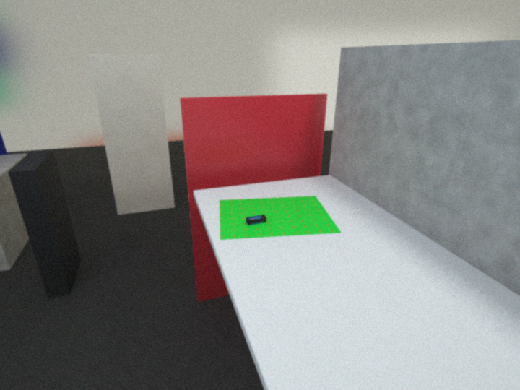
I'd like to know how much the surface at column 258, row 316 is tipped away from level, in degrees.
0
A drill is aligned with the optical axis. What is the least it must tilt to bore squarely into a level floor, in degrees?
67
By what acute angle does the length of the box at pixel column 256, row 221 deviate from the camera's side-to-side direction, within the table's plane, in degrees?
22
